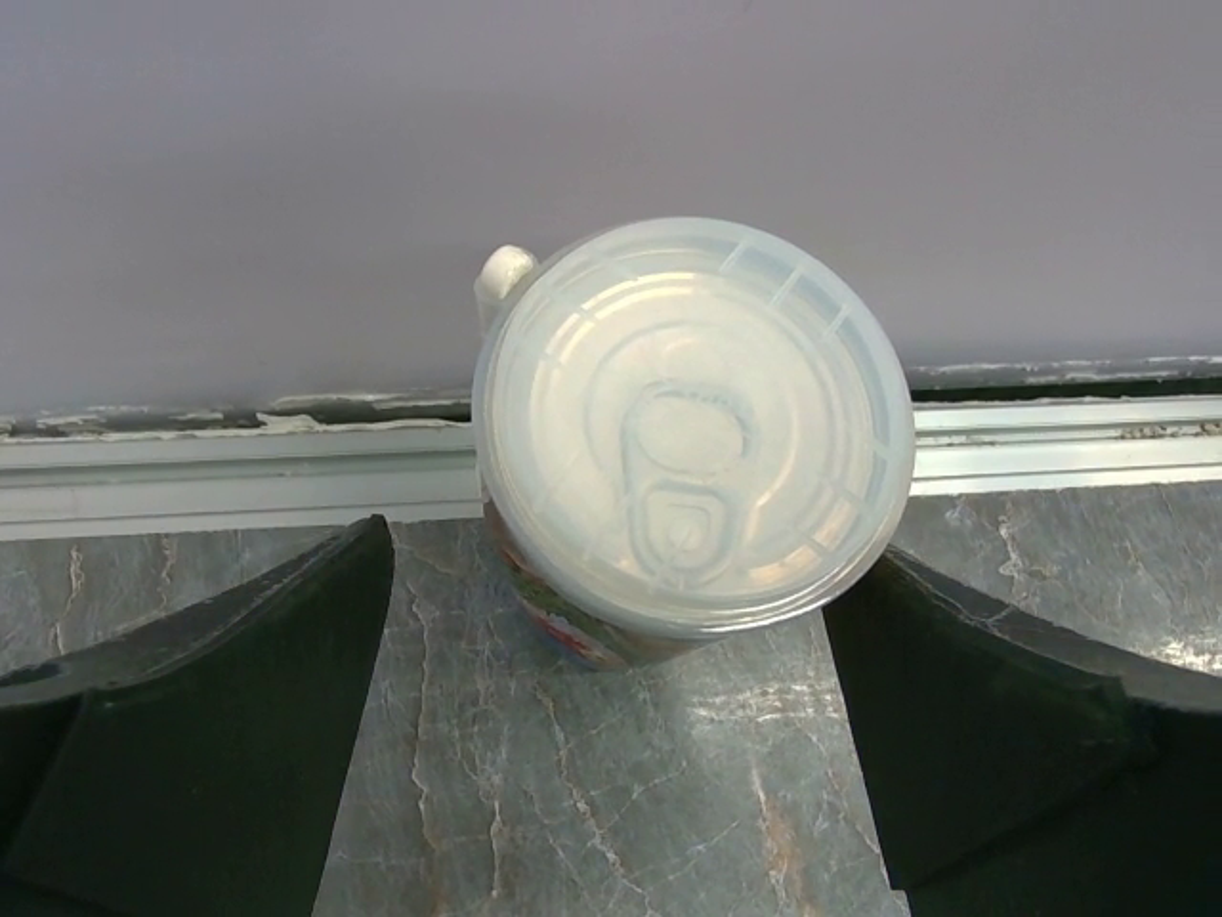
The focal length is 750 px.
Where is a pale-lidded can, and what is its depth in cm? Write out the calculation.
Pixel: (694, 409)
Opposite edges: (480, 471), (908, 394)
Size in the image = √((908 - 480)² + (471 - 394)²) = 435 px
Actual size ≈ 6.4 cm
Distance from the camera = focal length · actual size / size in the image = 750 · 6.4 / 435 = 11.0 cm
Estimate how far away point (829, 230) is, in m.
0.22
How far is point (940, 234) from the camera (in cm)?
23.3
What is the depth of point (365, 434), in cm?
30.0
